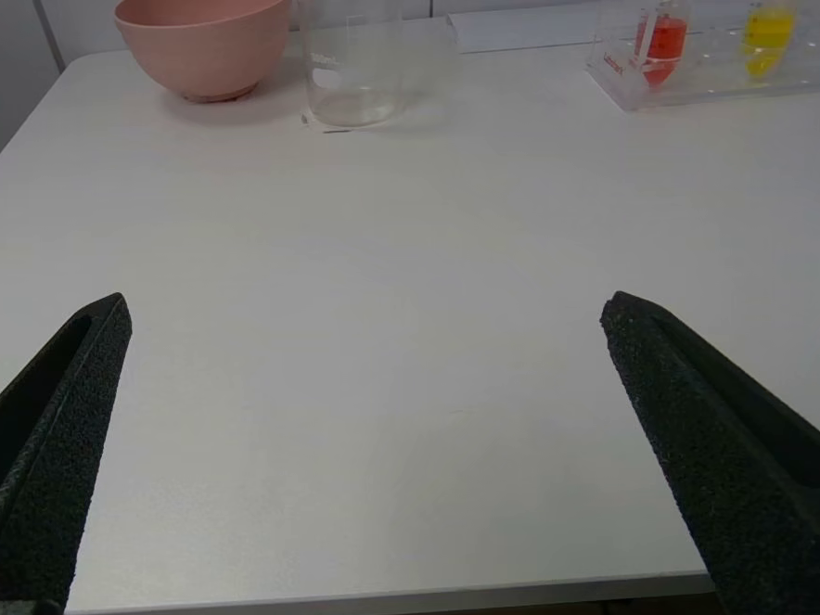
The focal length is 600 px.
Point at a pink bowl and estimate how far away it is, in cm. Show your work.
Location: (203, 43)
Edge pixels: (130, 51), (282, 51)
Apparent size = 282 − 130 = 152 px
Actual size ≈ 12.1 cm
Depth = focal length × actual size / apparent size = 600 × 12.1 / 152 = 47.8 cm
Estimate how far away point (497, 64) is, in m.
0.502
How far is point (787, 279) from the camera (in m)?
0.301
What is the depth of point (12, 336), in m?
0.326
